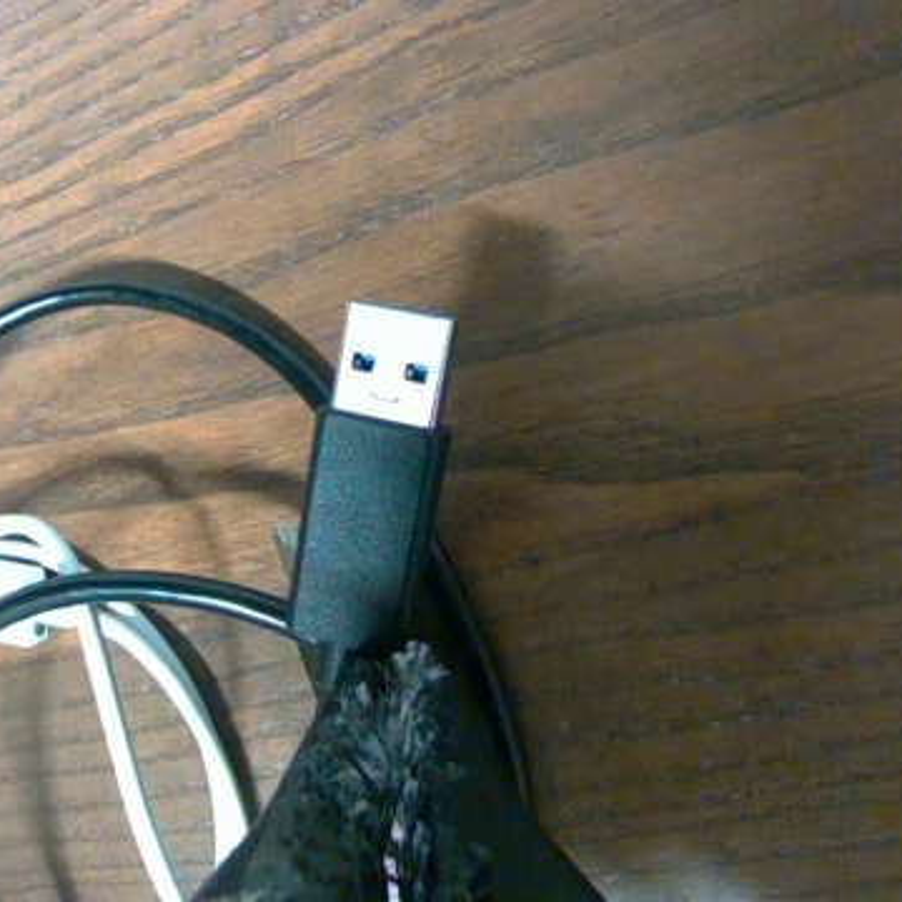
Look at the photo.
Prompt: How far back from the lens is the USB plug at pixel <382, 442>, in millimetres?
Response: 87 mm

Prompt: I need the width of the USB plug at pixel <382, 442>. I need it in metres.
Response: 0.014 m

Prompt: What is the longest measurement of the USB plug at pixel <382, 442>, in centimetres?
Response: 3.7 cm

